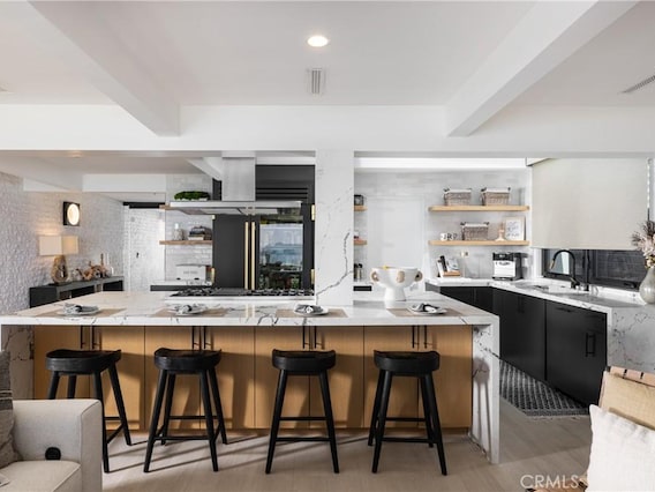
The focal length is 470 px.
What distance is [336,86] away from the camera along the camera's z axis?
3.23 metres

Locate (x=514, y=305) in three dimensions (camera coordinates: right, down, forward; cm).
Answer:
(204, 65, 516)

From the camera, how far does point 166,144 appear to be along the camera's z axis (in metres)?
3.67

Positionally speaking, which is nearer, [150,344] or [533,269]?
[150,344]

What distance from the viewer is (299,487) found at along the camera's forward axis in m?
2.63

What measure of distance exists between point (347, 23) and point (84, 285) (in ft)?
20.7

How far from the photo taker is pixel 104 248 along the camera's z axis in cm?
850

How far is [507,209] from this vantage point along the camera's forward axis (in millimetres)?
5984

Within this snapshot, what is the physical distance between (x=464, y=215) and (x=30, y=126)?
16.4 ft

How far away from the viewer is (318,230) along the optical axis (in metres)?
3.72

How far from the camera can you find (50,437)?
2028 mm

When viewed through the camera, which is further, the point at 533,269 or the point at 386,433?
the point at 533,269

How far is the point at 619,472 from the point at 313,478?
168 cm

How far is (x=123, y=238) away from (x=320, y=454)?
305 inches

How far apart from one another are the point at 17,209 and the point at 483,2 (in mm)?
6300

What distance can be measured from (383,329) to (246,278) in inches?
118

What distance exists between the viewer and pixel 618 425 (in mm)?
1651

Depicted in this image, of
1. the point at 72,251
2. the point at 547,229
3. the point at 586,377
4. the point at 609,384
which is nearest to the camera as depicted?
the point at 609,384

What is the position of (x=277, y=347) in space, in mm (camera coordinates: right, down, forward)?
(-358, 719, 3310)

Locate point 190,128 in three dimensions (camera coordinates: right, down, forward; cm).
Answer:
(-109, -93, 367)

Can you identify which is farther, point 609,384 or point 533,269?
point 533,269

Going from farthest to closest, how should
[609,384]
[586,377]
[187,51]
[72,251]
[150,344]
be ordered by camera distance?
[72,251]
[586,377]
[150,344]
[187,51]
[609,384]

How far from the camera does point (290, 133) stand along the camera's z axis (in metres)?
3.69
